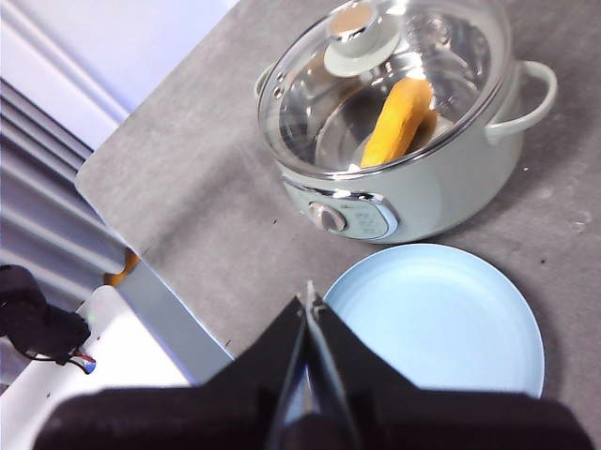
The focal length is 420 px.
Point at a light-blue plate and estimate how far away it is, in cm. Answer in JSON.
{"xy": [438, 319], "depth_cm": 38.6}
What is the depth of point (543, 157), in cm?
42.8
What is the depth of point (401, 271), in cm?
42.0
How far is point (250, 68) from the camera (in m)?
0.746
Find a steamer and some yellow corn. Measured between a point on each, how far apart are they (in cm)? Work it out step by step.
Steamer: pixel (423, 201), depth ~ 36.3 cm
Yellow corn: pixel (399, 121), depth ~ 42.0 cm
Difference in the image plane ~ 8.3 cm
Depth difference = 42.0 - 36.3 = 5.7 cm
Distance = sqrt(difference in the image plane**2 + depth difference**2) = sqrt(8.3**2 + 5.7**2) = 10.1 cm
